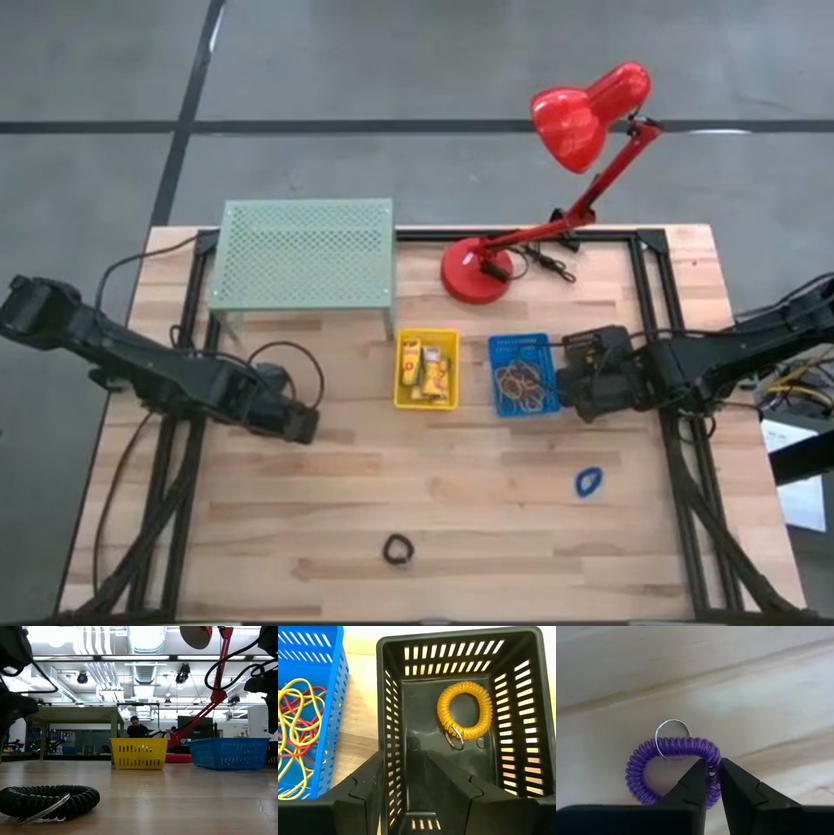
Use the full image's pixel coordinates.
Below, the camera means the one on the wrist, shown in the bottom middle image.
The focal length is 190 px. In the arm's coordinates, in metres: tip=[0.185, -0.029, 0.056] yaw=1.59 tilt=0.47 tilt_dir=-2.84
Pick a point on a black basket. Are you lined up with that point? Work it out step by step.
Black basket: pixel (530, 713)
Where the gripper would land: (412, 757)
Gap right in the image ≈ 0.084 m
Gap up in the image ≈ 0.032 m
Image right, in the arm's axes = (cos(yaw), sin(yaw)) = (cos(1.59), sin(1.59)) = (-0.019, 1.000)
Image up, in the arm's axes = (-sin(yaw), cos(yaw)) = (-1.000, -0.019)
Move = gap right · image right + gap up · image up = 0.084 · (-0.019, 1.000) + 0.032 · (-1.000, -0.019) = (-0.034, 0.083) m
New position = tip + move = (0.185, -0.029) + (-0.034, 0.083) = (0.151, 0.054) m
Distance to move = √((-0.034)² + 0.083²) = 0.090 m
Lined up (within 0.02 m)? 0.090 ≥ 0.02, so no
